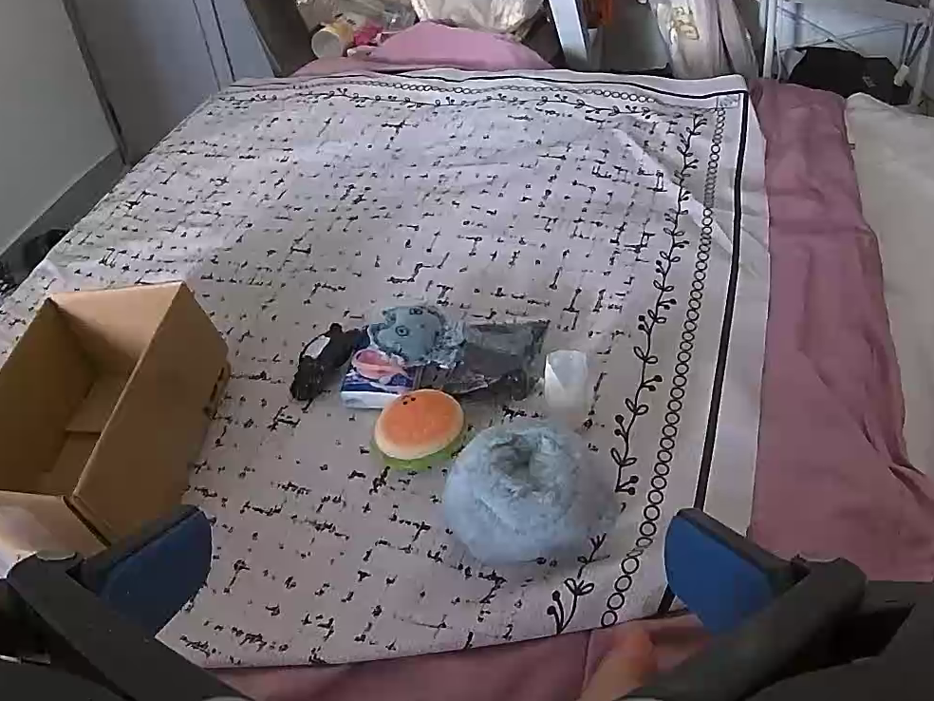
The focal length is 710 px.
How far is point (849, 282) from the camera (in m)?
0.492
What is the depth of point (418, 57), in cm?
99.1
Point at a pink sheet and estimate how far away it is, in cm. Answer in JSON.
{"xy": [839, 487], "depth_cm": 37.4}
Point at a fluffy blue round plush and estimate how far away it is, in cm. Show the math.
Location: (528, 492)
Opposite edges: (444, 507), (602, 475)
Span in the image = sqrt((602 - 444)^2 + (507 - 475)^2) = 161 px
Real span: about 9.0 cm
Distance from the camera = focal length * real span / span in the image = 710 * 9.0 / 161 = 39.7 cm
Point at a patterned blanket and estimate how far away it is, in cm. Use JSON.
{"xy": [596, 204], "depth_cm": 64.6}
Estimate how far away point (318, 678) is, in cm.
36.0
